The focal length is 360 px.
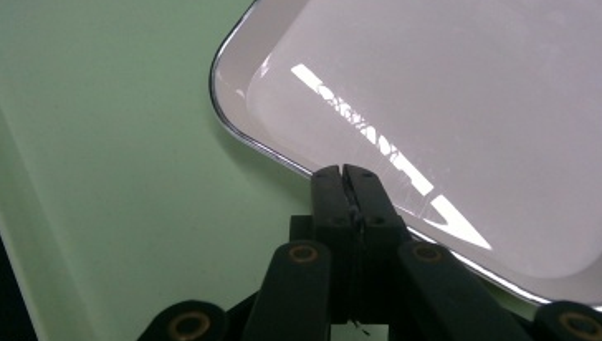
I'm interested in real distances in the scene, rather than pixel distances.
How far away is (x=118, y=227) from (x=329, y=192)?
9.5cm

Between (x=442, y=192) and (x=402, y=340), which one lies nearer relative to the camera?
(x=402, y=340)

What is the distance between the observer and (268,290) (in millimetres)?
59

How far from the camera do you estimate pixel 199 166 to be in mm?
143

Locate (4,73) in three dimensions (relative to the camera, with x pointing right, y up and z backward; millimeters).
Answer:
(-144, 47, -178)

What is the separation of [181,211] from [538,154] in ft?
0.42

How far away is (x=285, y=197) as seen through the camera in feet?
0.43

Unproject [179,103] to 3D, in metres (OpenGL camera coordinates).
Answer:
(-0.052, 0.028, -0.155)

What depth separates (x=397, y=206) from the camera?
12.3 cm

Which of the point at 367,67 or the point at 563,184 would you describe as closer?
the point at 563,184

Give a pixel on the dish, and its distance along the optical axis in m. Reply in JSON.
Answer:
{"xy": [488, 101], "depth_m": 0.130}

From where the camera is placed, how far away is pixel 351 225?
0.07 meters

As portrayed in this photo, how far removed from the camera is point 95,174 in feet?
0.49

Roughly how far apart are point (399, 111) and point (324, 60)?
0.04m

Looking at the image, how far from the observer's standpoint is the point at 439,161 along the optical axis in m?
0.13

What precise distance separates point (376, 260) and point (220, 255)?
7.2 centimetres

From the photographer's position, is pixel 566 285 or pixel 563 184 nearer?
pixel 566 285

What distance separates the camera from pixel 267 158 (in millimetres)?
139
